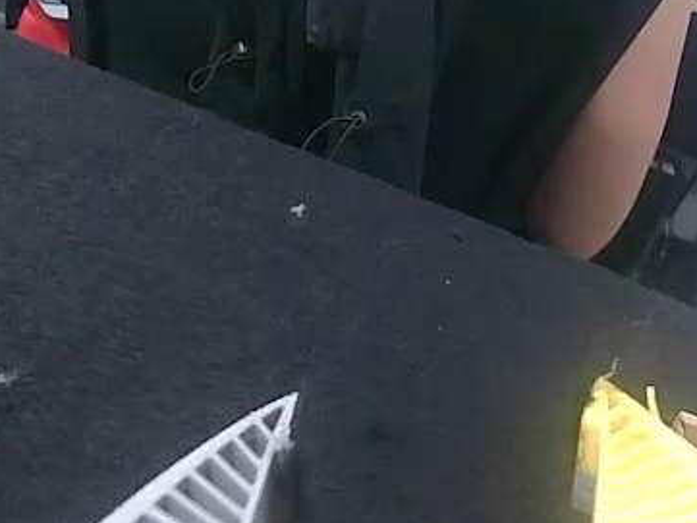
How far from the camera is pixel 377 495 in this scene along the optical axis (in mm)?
284

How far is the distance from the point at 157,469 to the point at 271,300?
3.90 inches

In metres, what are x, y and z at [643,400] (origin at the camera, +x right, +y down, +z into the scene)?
(0.123, 0.058, 0.361)

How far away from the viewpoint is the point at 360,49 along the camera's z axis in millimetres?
510

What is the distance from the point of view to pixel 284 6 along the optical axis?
1.689ft

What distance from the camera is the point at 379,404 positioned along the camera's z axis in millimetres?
319

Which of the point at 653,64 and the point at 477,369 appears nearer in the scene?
the point at 477,369

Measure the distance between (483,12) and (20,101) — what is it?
278 millimetres

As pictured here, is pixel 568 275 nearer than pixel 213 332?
No

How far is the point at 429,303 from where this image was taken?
0.380 m

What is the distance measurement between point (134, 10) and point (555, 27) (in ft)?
0.881

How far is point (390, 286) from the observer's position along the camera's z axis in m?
0.383

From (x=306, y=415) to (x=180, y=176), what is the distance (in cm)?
15.4

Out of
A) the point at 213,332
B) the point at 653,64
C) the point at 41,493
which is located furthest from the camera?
the point at 653,64

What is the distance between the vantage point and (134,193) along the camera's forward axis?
15.36 inches

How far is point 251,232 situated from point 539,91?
0.279 meters

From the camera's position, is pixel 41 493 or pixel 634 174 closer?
pixel 41 493

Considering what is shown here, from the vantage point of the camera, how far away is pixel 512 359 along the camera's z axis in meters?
0.363

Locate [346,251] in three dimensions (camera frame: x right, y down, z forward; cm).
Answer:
(-0.1, -0.4, 39.6)

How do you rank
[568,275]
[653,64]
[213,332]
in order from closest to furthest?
[213,332] < [568,275] < [653,64]

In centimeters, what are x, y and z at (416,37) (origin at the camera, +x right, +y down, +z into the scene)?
(3.9, -13.0, 50.9)

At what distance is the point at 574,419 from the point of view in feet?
1.119

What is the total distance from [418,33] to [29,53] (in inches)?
8.31
